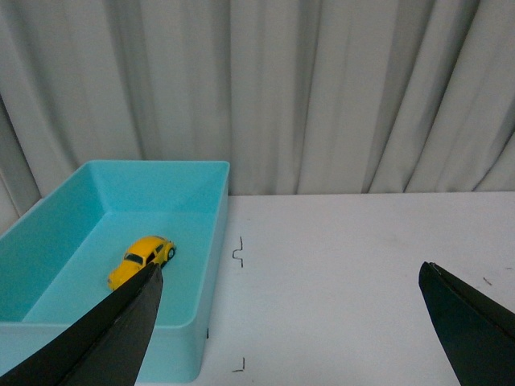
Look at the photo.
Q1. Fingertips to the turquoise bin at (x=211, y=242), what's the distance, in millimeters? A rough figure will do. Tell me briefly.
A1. About 253 millimeters from the turquoise bin at (x=211, y=242).

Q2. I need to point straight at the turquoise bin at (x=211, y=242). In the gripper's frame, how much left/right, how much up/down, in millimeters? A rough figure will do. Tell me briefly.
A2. Go 58 millimeters left and 145 millimeters down.

